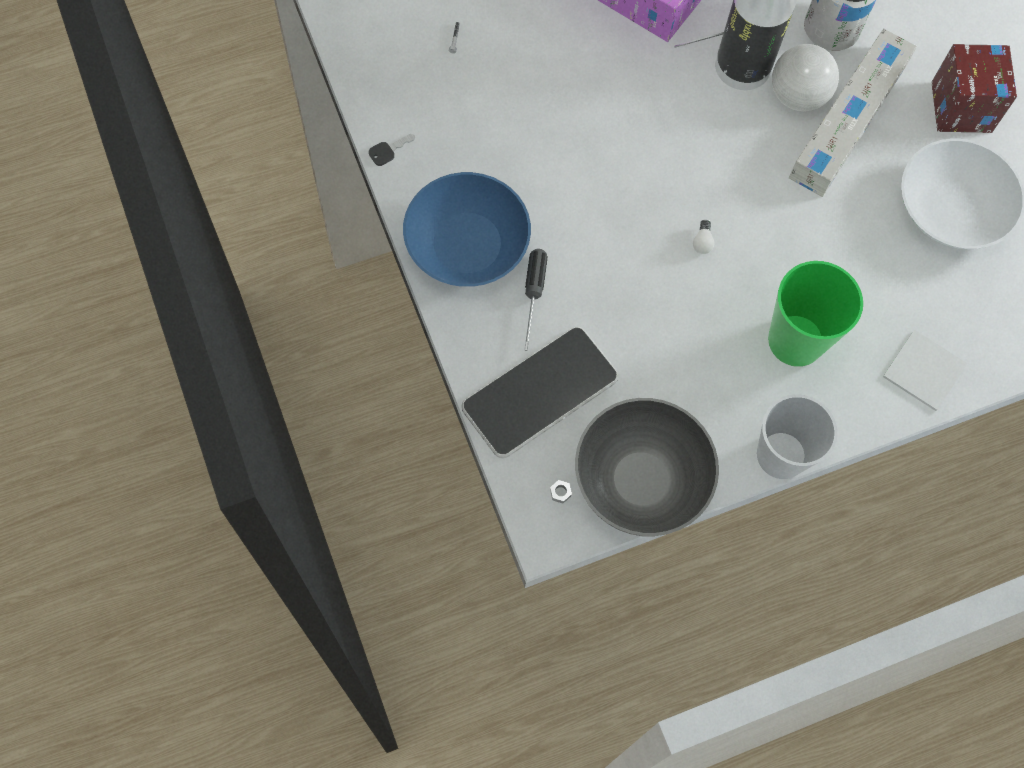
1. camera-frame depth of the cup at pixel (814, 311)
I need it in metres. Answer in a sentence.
It's about 1.38 m away.
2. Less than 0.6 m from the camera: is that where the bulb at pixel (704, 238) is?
Nope
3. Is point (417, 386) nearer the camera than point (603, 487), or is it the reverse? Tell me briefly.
Point (603, 487), by the look of it.
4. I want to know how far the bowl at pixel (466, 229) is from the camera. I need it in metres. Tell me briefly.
1.42 m, roughly.
